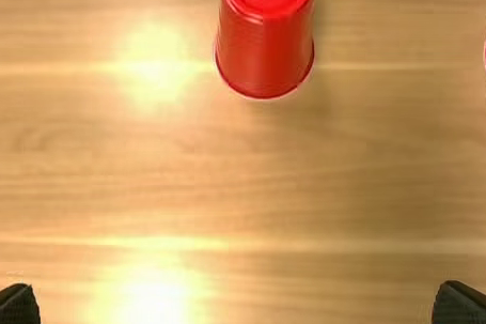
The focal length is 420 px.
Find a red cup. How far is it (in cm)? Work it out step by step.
Location: (265, 45)
Edge pixels: (219, 19), (311, 19)
Size in the image = 311 - 219 = 92 px
Actual size ≈ 6.8 cm
Depth = focal length × actual size / size in the image = 420 × 6.8 / 92 = 31.0 cm
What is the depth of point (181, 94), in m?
0.391
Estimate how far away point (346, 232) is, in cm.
36.2
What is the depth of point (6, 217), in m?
0.378
